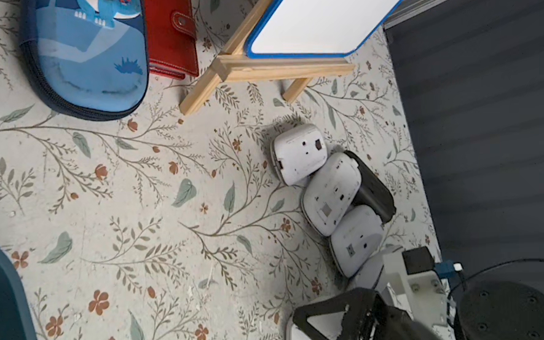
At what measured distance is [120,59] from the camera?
31.5 centimetres

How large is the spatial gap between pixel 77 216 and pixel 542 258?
76.0 cm

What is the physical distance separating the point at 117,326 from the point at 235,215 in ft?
0.531

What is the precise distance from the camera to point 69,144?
0.304m

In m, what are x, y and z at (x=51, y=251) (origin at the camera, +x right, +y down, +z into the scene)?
(-0.158, 0.056, 0.281)

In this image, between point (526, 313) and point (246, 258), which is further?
point (246, 258)

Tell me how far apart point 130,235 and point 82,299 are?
60mm

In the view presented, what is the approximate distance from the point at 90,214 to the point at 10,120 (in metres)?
0.090

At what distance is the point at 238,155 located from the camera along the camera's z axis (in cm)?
45.8

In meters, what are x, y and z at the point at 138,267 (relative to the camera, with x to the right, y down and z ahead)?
(-0.111, 0.074, 0.337)

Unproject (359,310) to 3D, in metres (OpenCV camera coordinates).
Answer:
(0.070, 0.111, 0.401)

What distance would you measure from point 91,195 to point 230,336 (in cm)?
18.0

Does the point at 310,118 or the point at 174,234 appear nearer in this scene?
the point at 174,234

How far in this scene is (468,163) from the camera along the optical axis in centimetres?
85.9

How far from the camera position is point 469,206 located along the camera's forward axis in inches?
33.75

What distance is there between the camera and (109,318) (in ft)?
1.013

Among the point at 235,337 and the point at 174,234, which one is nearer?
the point at 174,234

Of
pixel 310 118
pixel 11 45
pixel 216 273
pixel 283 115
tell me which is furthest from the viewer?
pixel 310 118

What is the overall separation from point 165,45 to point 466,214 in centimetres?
67.7

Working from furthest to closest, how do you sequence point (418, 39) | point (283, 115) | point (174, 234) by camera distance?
point (418, 39) → point (283, 115) → point (174, 234)

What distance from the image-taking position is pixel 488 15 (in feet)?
2.754

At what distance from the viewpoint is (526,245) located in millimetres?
809

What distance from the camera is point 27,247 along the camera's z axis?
0.880 ft
